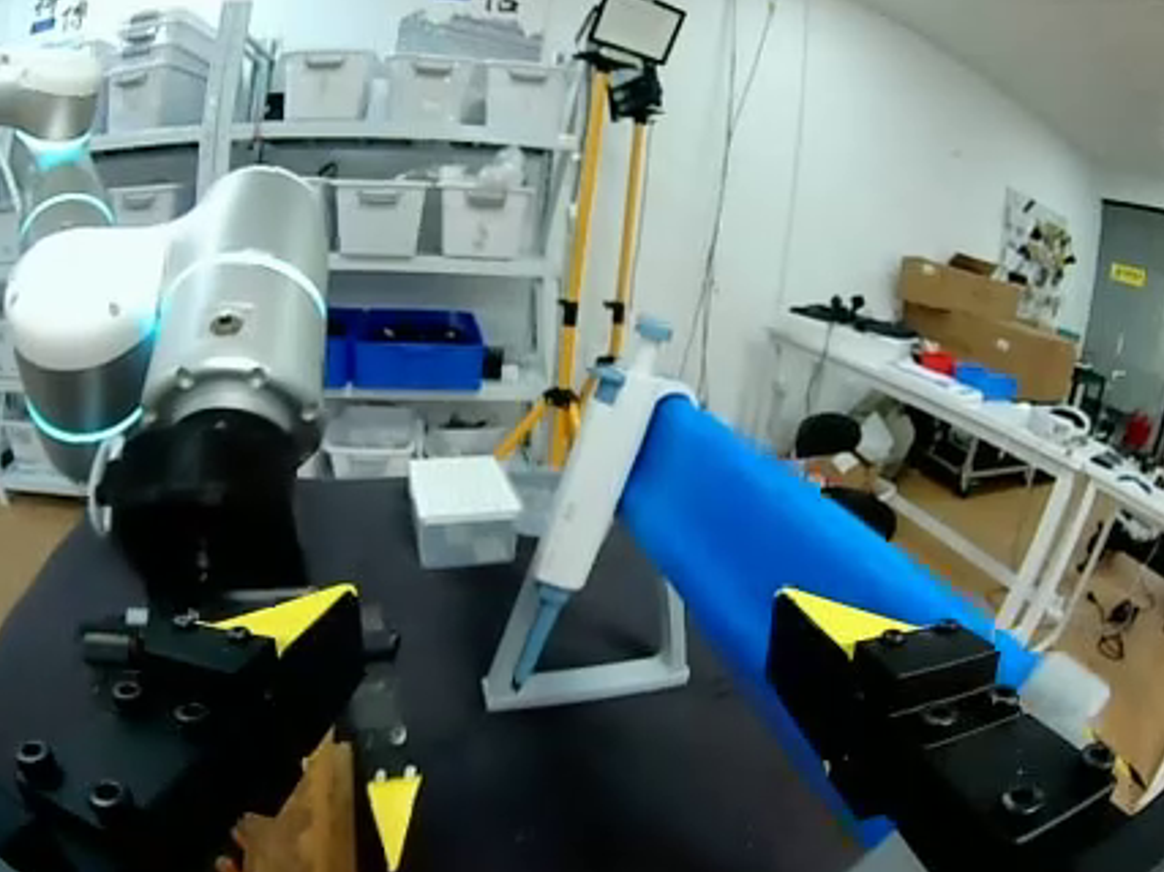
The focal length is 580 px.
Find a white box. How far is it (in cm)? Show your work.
Pixel: (464, 500)
Endpoints: (415, 516), (518, 506)
Size in pixels = √((518 - 415)² + (516 - 506)²) = 103 px
True size ≈ 10.3 cm
Depth = focal length · true size / size in pixels = 580 · 10.3 / 103 = 58.0 cm
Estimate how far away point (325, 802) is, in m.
0.212
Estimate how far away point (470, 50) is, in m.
2.000
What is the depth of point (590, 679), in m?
0.411
